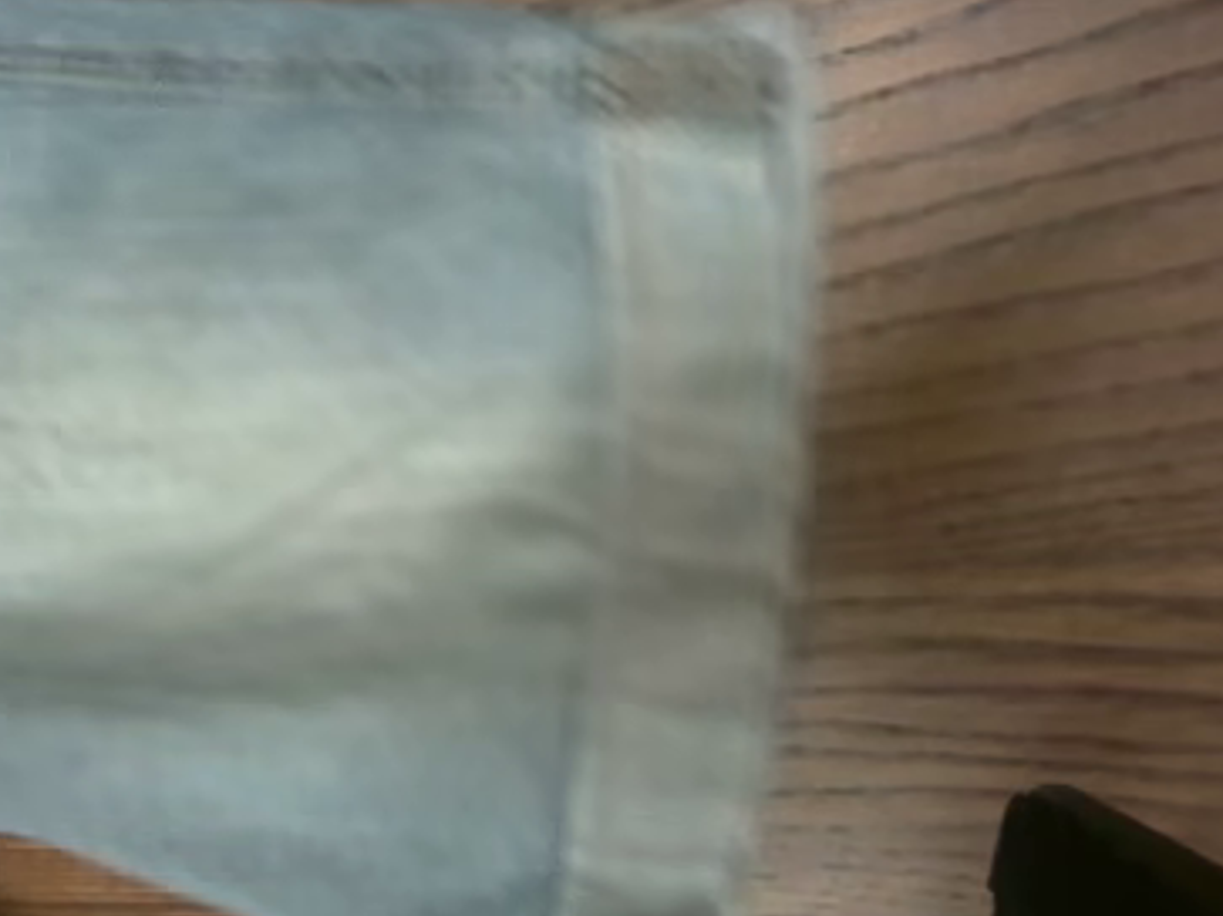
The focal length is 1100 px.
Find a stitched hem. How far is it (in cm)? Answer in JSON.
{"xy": [705, 234], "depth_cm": 20.5}
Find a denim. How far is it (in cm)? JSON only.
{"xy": [106, 385], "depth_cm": 25.4}
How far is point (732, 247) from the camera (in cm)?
20.4
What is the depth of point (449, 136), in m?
0.217
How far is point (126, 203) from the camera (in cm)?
24.3
